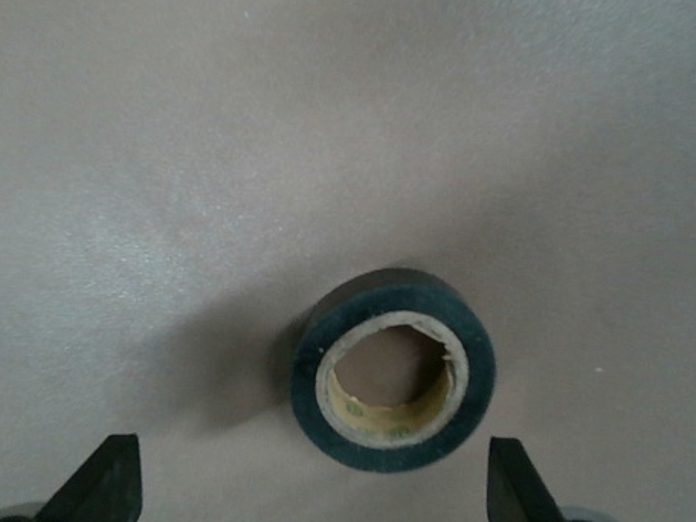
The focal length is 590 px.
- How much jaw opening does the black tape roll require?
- About 5.2 cm
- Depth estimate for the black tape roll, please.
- About 15.7 cm
